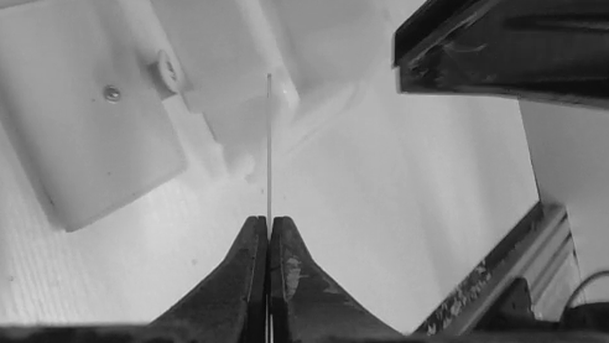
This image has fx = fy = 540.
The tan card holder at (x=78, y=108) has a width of 0.083 m.
